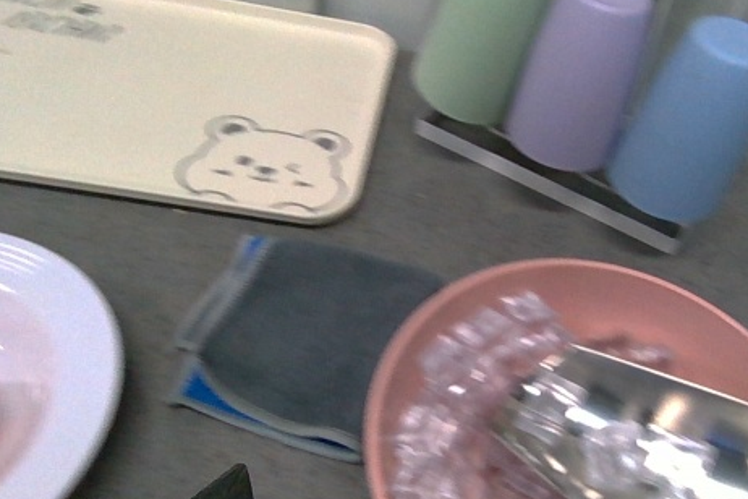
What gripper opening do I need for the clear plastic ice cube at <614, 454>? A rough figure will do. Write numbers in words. three centimetres
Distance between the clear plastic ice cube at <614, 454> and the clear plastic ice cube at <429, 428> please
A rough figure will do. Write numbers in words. eight centimetres
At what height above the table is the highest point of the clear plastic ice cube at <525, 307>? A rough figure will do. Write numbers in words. nine centimetres
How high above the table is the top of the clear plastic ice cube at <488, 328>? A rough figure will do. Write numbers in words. eight centimetres
